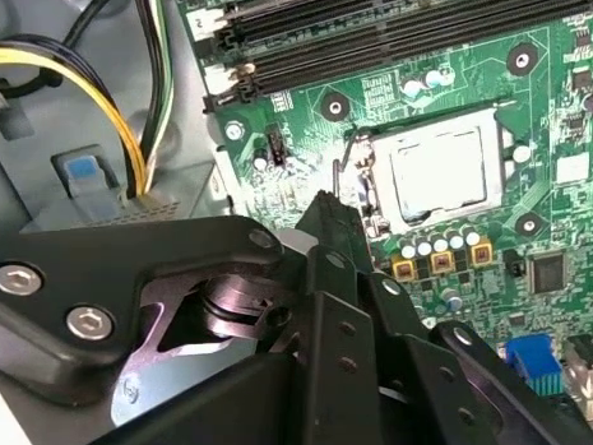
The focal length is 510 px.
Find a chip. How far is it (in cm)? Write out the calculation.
Pixel: (547, 268)
Endpoints: (530, 276), (564, 271)
Span in the image = sqrt((564 - 530)^2 + (276 - 271)^2) = 34 px
Actual span ≈ 1.6 cm
Depth = focal length * actual span / span in the image = 510 * 1.6 / 34 = 24.0 cm
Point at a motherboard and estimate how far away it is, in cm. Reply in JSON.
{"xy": [463, 94], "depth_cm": 20.5}
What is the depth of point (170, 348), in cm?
10.3
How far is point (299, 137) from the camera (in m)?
0.216
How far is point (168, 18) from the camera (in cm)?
19.8
